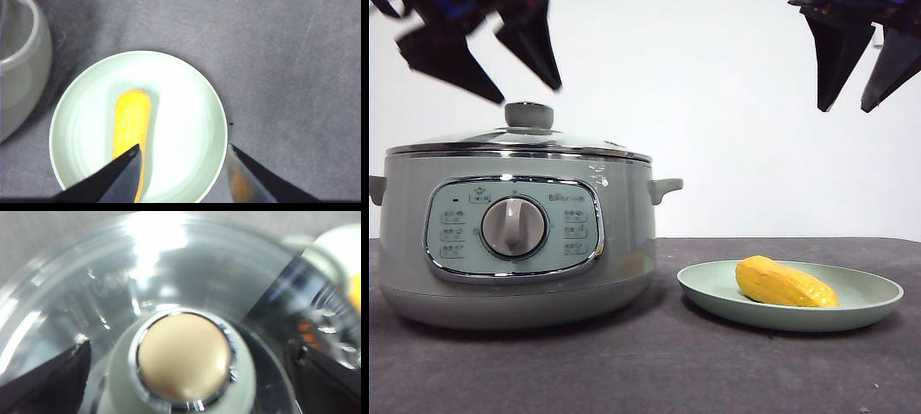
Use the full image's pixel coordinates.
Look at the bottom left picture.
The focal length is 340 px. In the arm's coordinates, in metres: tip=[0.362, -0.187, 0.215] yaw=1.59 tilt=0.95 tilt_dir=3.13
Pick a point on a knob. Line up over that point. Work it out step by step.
Knob: at (184, 359)
Where the gripper would land: (188, 359)
Gap right in the picture ~ -0.002 m
Gap up in the picture ~ 0.000 m
Picture right, in the arm's axes = (cos(yaw), sin(yaw)) = (cos(1.59), sin(1.59)) = (-0.019, 1.000)
Picture up, in the arm's axes = (-sin(yaw), cos(yaw)) = (-1.000, -0.019)
Move = gap right * picture right + gap up * picture up = -0.002 * (-0.019, 1.000) + 0.000 * (-1.000, -0.019) = (0.000, -0.002) m
Target = tip + move = (0.362, -0.187) + (0.000, -0.002) = (0.362, -0.189) m
Distance to move = sqrt(0.000**2 + (-0.002)**2) = 0.002 m
Already lined up (within 0.02 m)? 0.002 < 0.02, so yes
